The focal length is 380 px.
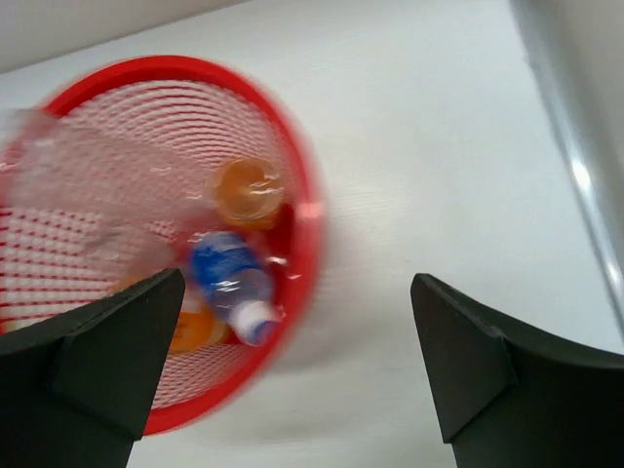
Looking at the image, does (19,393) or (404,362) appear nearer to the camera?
(19,393)

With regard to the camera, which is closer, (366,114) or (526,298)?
(526,298)

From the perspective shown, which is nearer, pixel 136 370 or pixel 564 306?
pixel 136 370

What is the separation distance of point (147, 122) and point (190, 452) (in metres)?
0.36

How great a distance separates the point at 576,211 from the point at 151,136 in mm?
441

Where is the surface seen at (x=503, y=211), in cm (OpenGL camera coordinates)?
(21.0, 3.2, -41.7)

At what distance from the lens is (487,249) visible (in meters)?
0.41

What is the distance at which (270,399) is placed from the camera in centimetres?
42.7

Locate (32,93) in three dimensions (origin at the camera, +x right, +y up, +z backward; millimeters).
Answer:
(-433, 227, -584)

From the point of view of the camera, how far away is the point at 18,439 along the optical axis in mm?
71

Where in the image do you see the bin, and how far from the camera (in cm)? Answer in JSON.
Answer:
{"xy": [310, 224], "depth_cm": 25.1}

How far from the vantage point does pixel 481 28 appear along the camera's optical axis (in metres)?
0.47

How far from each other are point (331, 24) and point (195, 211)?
0.32m

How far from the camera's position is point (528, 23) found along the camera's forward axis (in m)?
0.48

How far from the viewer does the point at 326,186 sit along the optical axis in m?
0.46

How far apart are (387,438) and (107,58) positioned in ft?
2.11

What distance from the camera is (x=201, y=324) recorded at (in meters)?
0.35

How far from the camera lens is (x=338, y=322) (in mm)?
428
